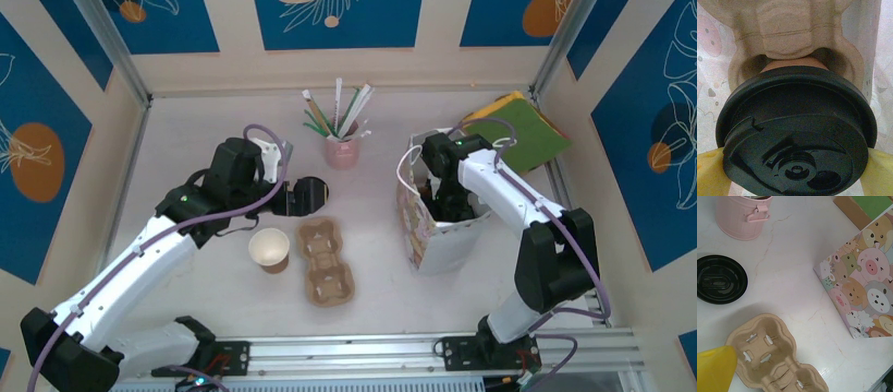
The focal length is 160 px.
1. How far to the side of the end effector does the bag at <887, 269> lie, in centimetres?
11.6 centimeters right.
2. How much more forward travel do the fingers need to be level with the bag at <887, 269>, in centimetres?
About 18.1 centimeters.
